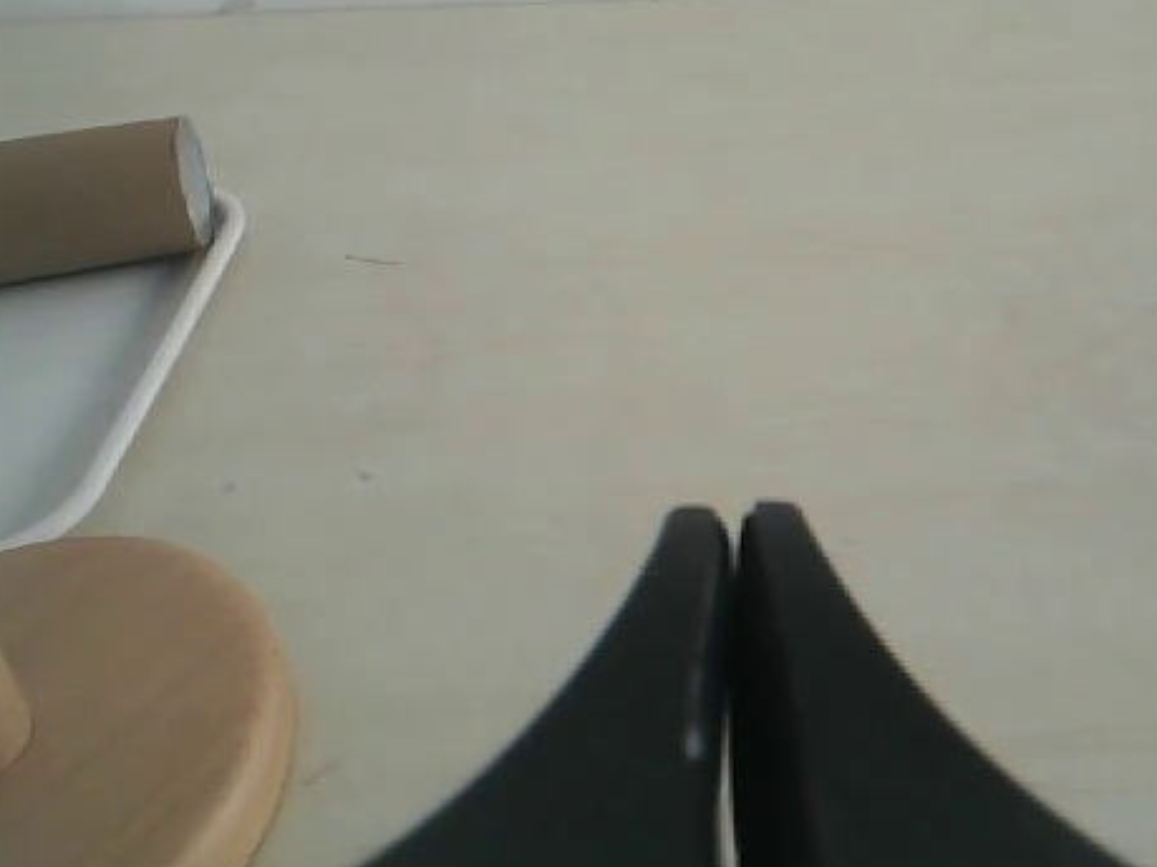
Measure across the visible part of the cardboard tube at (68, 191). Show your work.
Actual size: about 4.7 cm
Endpoints: (59, 135), (81, 267)
Size in pixels = sqrt((81 - 59)^2 + (267 - 135)^2) = 134 px
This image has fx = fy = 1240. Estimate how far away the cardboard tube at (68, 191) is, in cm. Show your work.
Depth = focal length * actual size / size in pixels = 1240 * 4.7 / 134 = 43.5 cm
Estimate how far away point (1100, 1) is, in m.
0.648
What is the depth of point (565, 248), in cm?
46.8
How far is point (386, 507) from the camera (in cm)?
35.8
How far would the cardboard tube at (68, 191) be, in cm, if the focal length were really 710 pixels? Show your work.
Depth = focal length * actual size / size in pixels = 710 * 4.7 / 134 = 24.9 cm
